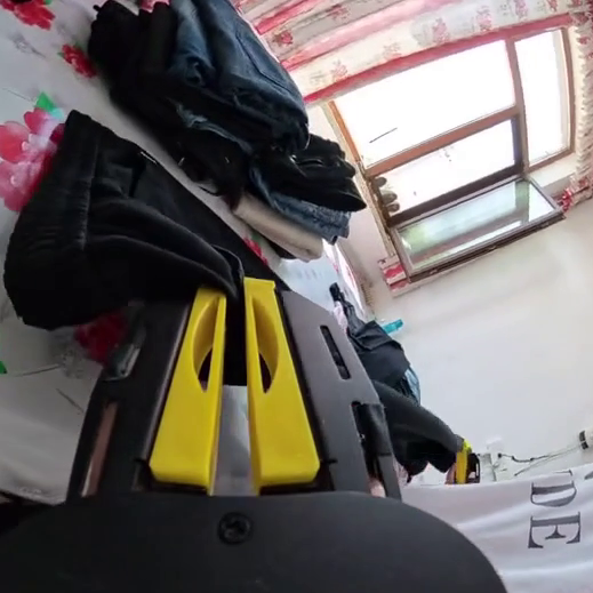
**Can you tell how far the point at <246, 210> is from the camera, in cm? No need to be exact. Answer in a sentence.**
In this image, the depth of the point at <246, 210> is roughly 87 centimeters.

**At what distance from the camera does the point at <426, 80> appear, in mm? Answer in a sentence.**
The range from the camera to the point at <426, 80> is 2189 millimeters.

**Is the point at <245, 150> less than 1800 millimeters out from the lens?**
Yep

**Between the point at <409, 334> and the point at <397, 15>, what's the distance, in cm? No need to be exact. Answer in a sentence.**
A string stretched from the point at <409, 334> to the point at <397, 15> would measure 267 centimeters.

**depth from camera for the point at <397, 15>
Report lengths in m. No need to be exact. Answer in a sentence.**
The point at <397, 15> sits 1.52 meters from the camera.

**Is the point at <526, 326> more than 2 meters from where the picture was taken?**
Yep

